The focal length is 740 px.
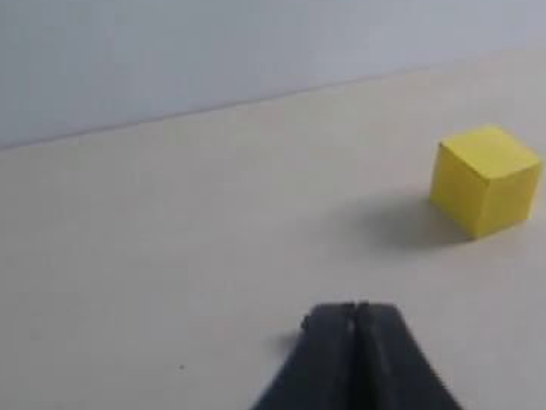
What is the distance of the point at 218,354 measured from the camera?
489 millimetres

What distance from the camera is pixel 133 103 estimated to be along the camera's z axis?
690 mm

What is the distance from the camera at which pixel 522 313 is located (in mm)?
524

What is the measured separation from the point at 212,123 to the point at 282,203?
13.8 centimetres

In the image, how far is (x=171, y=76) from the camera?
0.688 meters

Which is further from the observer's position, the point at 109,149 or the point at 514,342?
the point at 109,149

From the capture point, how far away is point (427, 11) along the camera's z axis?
2.542ft

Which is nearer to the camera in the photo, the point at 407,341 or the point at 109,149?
the point at 407,341

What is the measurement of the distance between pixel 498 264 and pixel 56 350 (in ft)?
1.047

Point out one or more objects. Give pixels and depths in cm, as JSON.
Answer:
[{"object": "cube", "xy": [487, 179], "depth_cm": 55.7}]

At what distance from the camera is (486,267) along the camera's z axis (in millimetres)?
562

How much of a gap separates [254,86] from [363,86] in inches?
4.87

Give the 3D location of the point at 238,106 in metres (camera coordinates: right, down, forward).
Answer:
(-0.034, -0.097, 0.737)

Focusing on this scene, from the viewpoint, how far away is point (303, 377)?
0.304 ft

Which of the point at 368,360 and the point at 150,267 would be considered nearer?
the point at 368,360

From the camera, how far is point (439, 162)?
607 mm

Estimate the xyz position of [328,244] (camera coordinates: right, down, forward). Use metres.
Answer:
(0.043, 0.031, 0.577)

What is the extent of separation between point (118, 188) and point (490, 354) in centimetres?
32.1
